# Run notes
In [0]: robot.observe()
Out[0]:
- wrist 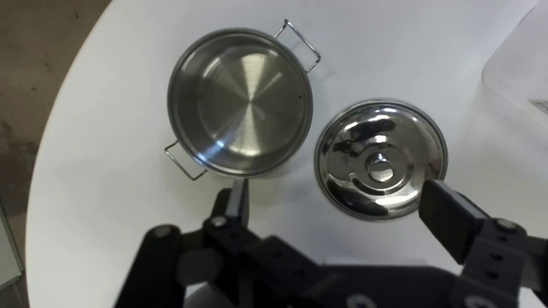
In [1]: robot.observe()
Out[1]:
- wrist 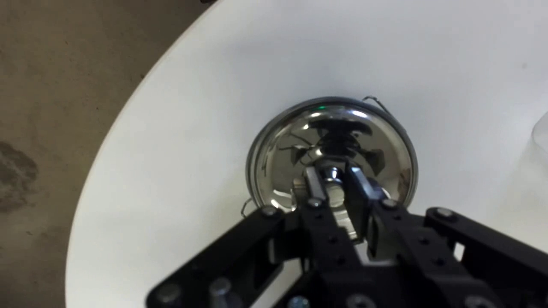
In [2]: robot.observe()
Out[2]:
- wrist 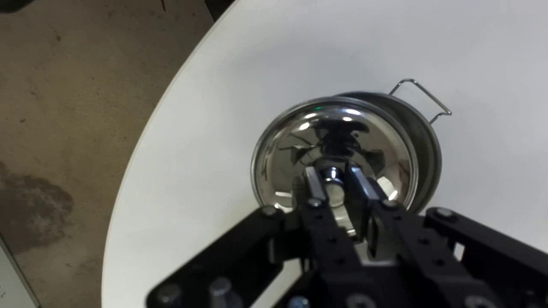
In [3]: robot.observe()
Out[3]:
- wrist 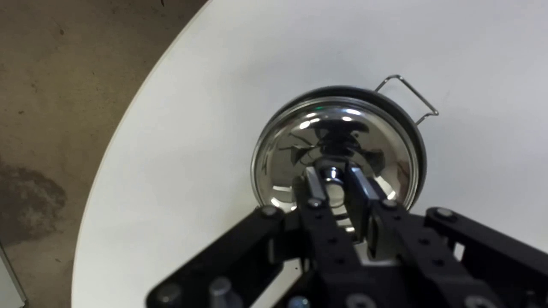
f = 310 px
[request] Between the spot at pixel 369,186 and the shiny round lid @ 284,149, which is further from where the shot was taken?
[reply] the shiny round lid @ 284,149
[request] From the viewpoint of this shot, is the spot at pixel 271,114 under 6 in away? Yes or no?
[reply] No.
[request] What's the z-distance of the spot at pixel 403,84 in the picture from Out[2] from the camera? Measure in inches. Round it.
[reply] Approximately 9 in.
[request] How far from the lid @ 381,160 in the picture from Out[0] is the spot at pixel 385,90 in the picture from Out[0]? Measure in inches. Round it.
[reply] Around 2 in, point to point.
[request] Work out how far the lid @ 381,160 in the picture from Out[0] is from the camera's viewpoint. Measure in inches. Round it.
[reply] Estimated at 9 in.
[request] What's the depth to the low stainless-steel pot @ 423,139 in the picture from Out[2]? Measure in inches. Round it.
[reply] Close to 7 in.
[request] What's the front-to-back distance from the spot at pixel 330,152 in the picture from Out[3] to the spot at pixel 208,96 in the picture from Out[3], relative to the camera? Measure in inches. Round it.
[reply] 2 in.
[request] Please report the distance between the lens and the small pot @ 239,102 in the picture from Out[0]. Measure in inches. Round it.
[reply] Depth: 10 in.
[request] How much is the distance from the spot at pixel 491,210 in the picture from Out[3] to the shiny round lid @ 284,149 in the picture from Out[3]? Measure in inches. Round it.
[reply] Roughly 6 in.
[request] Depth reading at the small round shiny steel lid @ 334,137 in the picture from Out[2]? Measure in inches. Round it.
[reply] About 7 in.
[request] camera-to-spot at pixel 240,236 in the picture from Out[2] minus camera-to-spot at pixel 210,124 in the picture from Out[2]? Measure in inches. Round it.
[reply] Something like -5 in.
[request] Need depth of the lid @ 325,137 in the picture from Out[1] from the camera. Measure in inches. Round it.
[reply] Somewhere near 7 in.
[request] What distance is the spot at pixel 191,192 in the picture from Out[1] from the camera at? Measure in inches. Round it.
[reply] Maybe 11 in.
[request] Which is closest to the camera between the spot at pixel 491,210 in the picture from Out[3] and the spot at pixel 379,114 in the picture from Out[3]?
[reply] That's the spot at pixel 379,114 in the picture from Out[3].
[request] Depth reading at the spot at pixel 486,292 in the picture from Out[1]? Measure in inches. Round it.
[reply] The depth is 3 in.
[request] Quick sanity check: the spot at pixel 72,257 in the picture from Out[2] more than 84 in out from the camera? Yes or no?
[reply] No.
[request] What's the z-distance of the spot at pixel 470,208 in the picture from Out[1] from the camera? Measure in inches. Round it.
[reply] Its depth is about 10 in.
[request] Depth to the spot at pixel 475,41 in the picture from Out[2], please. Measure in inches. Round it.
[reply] 8 in from the camera.
